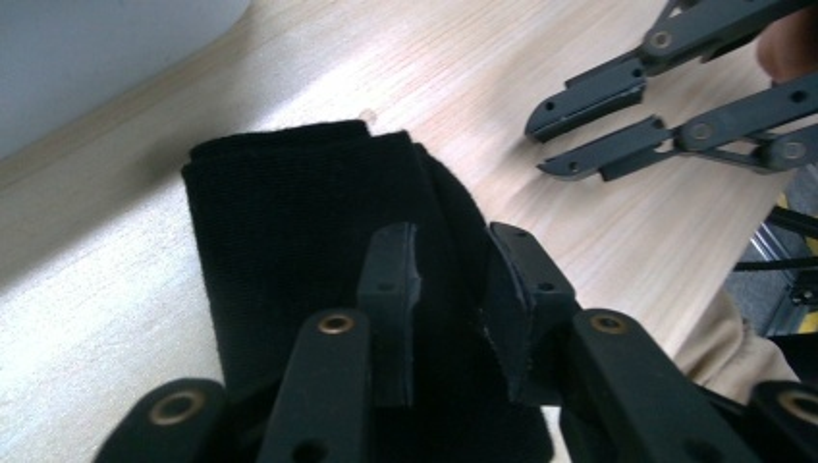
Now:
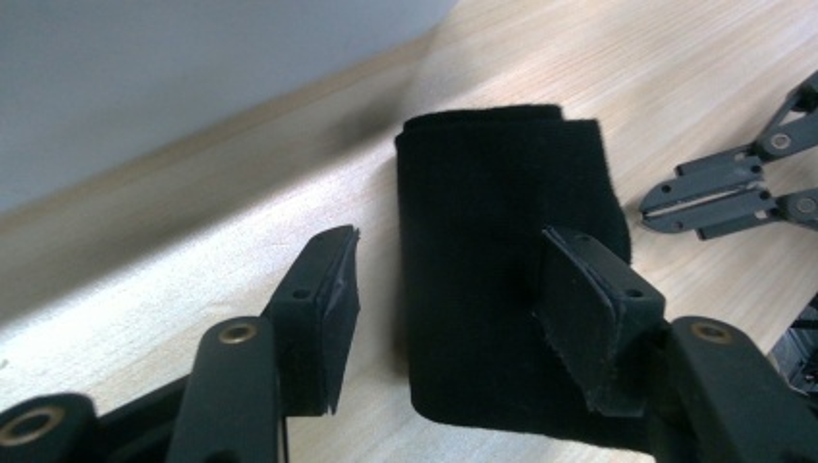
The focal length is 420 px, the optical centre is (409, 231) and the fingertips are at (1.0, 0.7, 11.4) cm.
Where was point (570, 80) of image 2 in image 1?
[429, 59]
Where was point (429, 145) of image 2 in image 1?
[214, 180]
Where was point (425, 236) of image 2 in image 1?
[223, 290]
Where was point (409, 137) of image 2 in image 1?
[192, 172]
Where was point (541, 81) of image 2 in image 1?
[392, 67]
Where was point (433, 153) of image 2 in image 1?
[220, 189]
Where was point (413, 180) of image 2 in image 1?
[203, 223]
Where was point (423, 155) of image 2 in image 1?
[210, 192]
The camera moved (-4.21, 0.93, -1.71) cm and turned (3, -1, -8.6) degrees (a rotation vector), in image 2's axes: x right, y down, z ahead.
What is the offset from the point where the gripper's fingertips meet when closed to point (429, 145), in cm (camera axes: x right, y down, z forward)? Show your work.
Same point in image 1: (214, 180)
Lens distortion: small
Corrected for the turn = (214, 180) rotated by (-3, 1, 8.6) degrees = (232, 175)
Disparity in x = 232 - 429 = -197 px
Pixels from centre = 232 - 409 = -177 px
Depth = (focal length * move right - pixels from centre * move ahead) / disparity = (420 * (-4.21) - (-177) * (-1.71)) / (-197) = (-1768.2 - 302.67) / (-197) = -2070.87 / (-197) = 10.5 cm
Right of the camera = (x - centre x) * depth / focal length = (429 - 409) * 10.5 / 420 = 0.5 cm
Down from the camera = (y - centre y) * depth / focal length = (145 - 231) * 10.5 / 420 = -2.1 cm
From the fingertips = (right, down, depth) - fingertips = (0.5, -2.1, 10.5) - (1.0, 0.7, 11.4) = (-0.5, -2.8, -0.9) cm
Would the fingertips close on that exact spot? no
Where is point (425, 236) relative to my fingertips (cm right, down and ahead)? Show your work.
Same point in image 1: (223, 290)
Lens distortion: small
Corrected for the turn = (223, 290) rotated by (-3, 1, 8.6) degrees = (222, 284)
Disparity in x = 222 - 425 = -203 px
Pixels from centre = 222 - 409 = -187 px
Depth = (focal length * move right - pixels from centre * move ahead) / disparity = (420 * (-4.21) - (-187) * (-1.71)) / (-203) = (-1768.2 - 319.77) / (-203) = -2087.97 / (-203) = 10.3 cm
Right of the camera = (x - centre x) * depth / focal length = (425 - 409) * 10.3 / 420 = 0.4 cm
Down from the camera = (y - centre y) * depth / focal length = (236 - 231) * 10.3 / 420 = 0.1 cm
From the fingertips = (right, down, depth) - fingertips = (0.4, 0.1, 10.3) - (1.0, 0.7, 11.4) = (-0.6, -0.6, -1.1) cm
Would the fingertips close on that exact spot? yes
